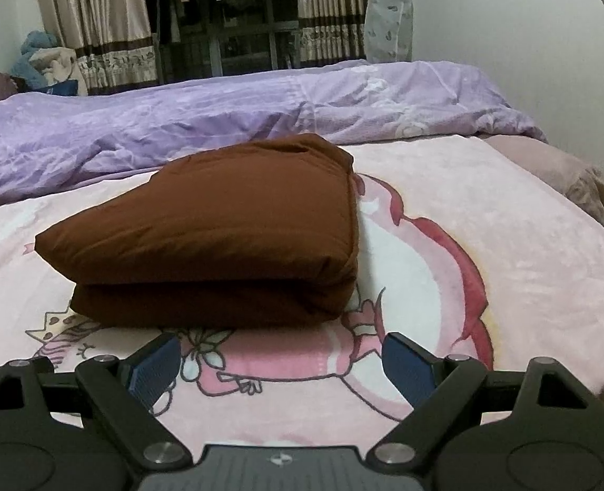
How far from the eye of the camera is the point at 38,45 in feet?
6.794

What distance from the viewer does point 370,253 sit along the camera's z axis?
0.418 meters

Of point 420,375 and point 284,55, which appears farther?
point 284,55

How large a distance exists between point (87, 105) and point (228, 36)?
7.049 feet

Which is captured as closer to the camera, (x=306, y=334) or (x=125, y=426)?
(x=125, y=426)

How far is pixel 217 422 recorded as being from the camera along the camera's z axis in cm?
24.4

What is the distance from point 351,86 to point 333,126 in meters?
0.232

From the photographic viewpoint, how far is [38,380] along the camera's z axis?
71 millimetres

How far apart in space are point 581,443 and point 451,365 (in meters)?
0.046

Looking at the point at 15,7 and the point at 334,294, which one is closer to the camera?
the point at 334,294

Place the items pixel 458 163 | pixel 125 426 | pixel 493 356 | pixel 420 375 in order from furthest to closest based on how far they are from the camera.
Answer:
pixel 458 163 → pixel 493 356 → pixel 420 375 → pixel 125 426

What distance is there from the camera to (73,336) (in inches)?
12.53

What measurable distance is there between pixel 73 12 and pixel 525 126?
2721 mm

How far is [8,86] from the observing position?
174.7 centimetres

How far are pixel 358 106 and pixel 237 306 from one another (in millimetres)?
685

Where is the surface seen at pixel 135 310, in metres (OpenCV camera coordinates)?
(-0.145, 0.057, 0.316)

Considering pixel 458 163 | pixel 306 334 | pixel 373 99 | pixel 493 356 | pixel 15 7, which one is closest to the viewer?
pixel 493 356

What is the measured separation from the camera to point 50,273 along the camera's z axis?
41.9cm

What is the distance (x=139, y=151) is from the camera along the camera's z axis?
743 mm

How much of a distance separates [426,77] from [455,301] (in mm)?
829

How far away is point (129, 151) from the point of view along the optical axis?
0.743 m

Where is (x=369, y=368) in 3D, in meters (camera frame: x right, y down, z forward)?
(0.051, 0.091, 0.280)

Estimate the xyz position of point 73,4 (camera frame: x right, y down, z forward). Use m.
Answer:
(-1.538, -1.659, 1.968)
